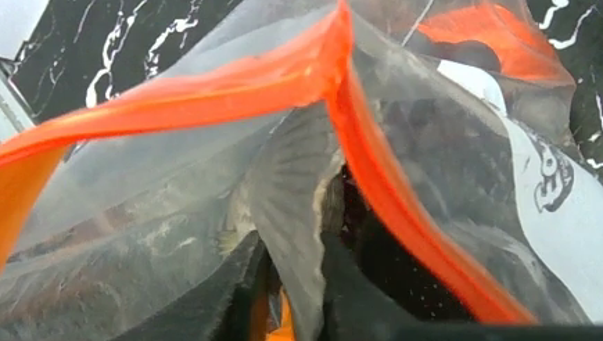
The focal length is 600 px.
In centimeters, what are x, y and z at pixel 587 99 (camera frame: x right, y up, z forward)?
(13.5, 3.4, 27.9)

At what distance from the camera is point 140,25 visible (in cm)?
46.3

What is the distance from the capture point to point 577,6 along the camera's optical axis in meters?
0.29

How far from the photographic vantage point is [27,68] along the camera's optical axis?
0.54 metres

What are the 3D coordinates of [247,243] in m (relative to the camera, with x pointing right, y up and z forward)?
(-0.011, -0.016, 0.130)

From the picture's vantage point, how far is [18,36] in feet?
1.85

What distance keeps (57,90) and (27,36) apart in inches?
3.43

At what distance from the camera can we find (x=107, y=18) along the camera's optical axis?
0.49 metres

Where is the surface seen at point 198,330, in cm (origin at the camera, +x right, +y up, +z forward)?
(-1.4, -2.2, 8.2)

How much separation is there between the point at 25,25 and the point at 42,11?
24 millimetres

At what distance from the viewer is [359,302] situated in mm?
93

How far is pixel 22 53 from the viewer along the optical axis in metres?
0.55

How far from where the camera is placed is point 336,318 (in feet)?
0.29

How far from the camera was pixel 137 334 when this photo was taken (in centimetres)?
8.2
